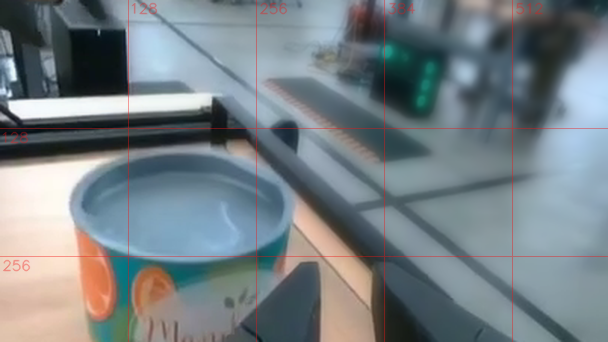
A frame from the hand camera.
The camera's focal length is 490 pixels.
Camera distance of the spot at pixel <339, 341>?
approx. 0.18 m
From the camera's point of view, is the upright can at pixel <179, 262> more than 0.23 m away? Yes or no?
no
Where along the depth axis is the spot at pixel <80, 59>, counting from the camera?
approx. 2.25 m
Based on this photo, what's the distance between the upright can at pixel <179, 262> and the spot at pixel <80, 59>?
approx. 2.39 m
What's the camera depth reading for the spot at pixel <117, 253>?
approx. 0.12 m
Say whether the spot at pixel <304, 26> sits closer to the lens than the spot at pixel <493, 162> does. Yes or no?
no
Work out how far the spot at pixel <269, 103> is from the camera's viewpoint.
approx. 3.50 m
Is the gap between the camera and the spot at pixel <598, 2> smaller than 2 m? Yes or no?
no
